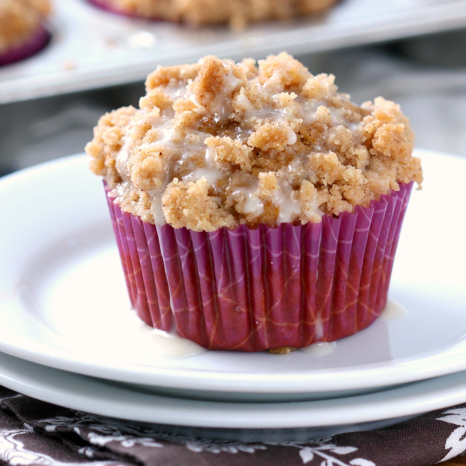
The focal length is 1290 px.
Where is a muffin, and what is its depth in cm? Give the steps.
Location: (256, 201)
Edge pixels: (86, 151), (396, 245)
Size in the image = sqrt((396 - 86)^2 + (245 - 151)^2) = 324 px
Physical size: about 7.2 cm
Depth = focal length * physical size / size in the image = 1290 * 7.2 / 324 = 28.7 cm
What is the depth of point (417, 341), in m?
0.290
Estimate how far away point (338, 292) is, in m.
0.294
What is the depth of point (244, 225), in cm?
27.6
